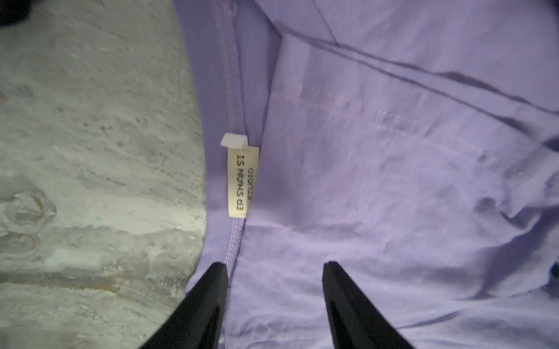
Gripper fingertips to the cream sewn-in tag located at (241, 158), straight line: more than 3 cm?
yep

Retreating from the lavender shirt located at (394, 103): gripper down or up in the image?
down

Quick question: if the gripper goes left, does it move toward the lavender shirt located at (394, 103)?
nope

